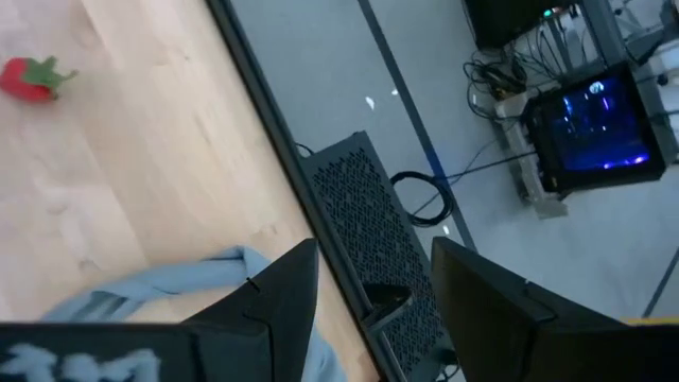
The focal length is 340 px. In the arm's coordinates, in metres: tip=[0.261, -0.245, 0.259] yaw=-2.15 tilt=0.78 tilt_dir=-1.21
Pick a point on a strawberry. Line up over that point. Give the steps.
Strawberry: pixel (32, 81)
Going straight down, the gripper lands at: (217, 268)
Gap right in the image ~ -0.153 m
Gap up in the image ~ 0.141 m
Image right, in the arm's axes = (cos(yaw), sin(yaw)) = (cos(-2.15), sin(-2.15)) = (-0.547, -0.837)
Image up, in the arm's axes = (-sin(yaw), cos(yaw)) = (0.837, -0.547)
Move = gap right * image right + gap up * image up = -0.153 * (-0.547, -0.837) + 0.141 * (0.837, -0.547) = (0.202, 0.051) m
Target = tip + move = (0.261, -0.245) + (0.202, 0.051) = (0.463, -0.194) m
Length of the move = sqrt(0.202**2 + 0.051**2) = 0.208 m
Already lined up (within 0.02 m)? 0.208 >= 0.02, so no
